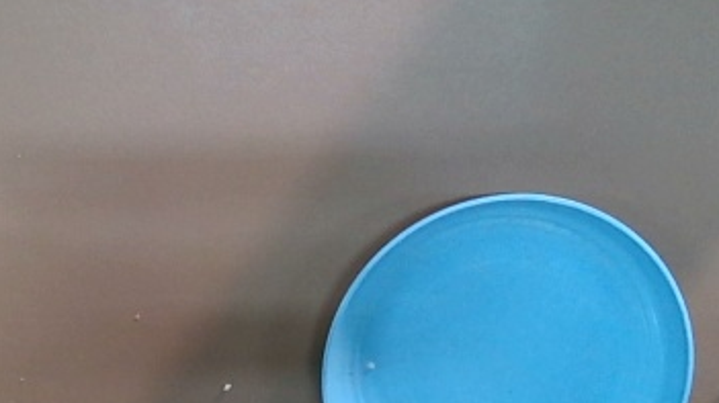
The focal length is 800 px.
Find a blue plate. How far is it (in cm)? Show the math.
Pixel: (509, 356)
Edges: (324, 367), (691, 367)
Apparent span = 691 - 324 = 367 px
Actual span ≈ 19.8 cm
Depth = focal length * actual span / apparent span = 800 * 19.8 / 367 = 43.2 cm
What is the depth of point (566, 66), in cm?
41.2
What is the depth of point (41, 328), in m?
0.433
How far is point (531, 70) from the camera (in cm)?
41.1
